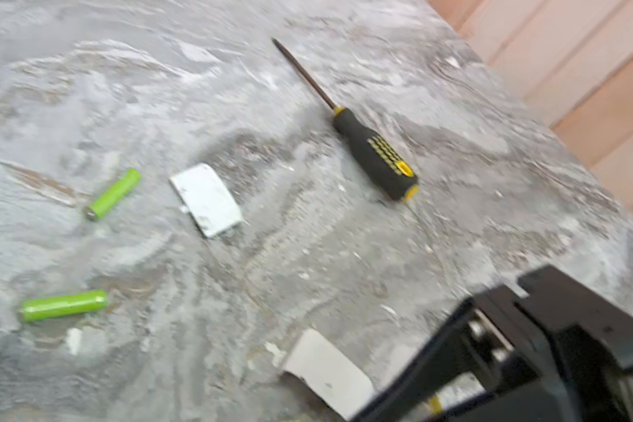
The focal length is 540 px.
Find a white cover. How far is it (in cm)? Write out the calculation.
Pixel: (207, 200)
Opposite edges: (186, 170), (225, 231)
Apparent size = √((225 - 186)² + (231 - 170)²) = 72 px
True size ≈ 4.9 cm
Distance = focal length · true size / apparent size = 540 · 4.9 / 72 = 36.8 cm
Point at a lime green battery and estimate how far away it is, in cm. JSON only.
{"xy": [62, 305], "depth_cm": 28.1}
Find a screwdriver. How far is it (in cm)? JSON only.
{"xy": [374, 150], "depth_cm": 45.3}
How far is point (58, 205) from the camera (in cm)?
32.3
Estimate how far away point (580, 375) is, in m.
0.166
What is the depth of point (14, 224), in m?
0.305
